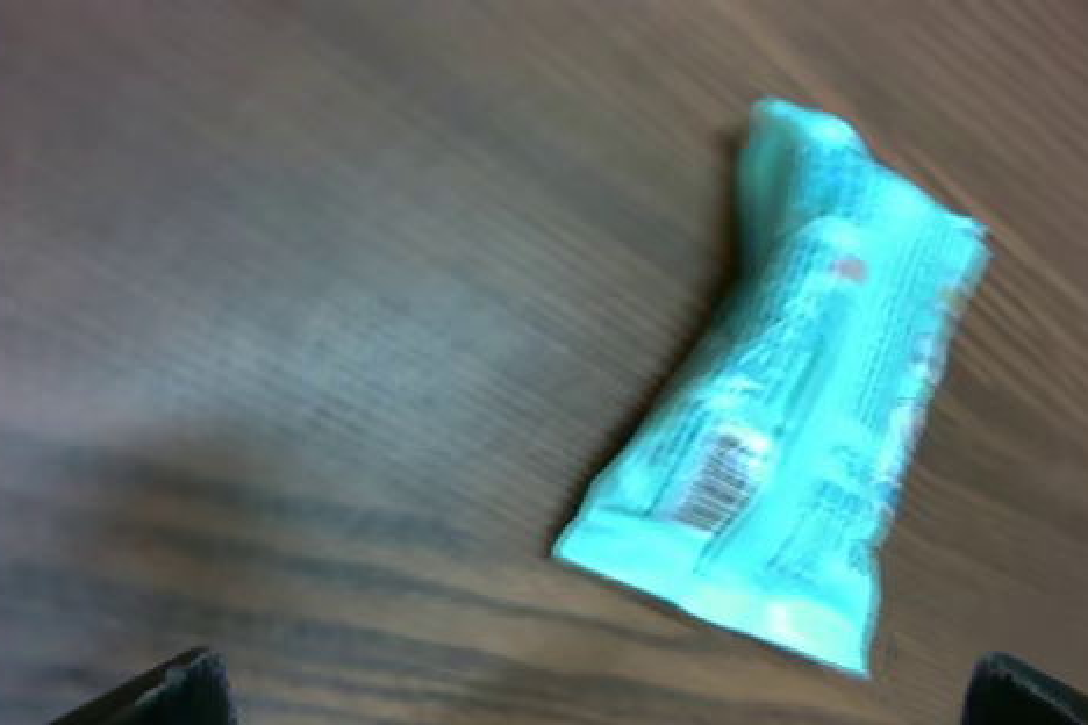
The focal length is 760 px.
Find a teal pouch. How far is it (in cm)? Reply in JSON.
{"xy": [735, 512], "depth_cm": 17.0}
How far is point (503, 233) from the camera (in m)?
0.17
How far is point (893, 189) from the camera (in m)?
0.18
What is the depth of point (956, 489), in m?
0.23
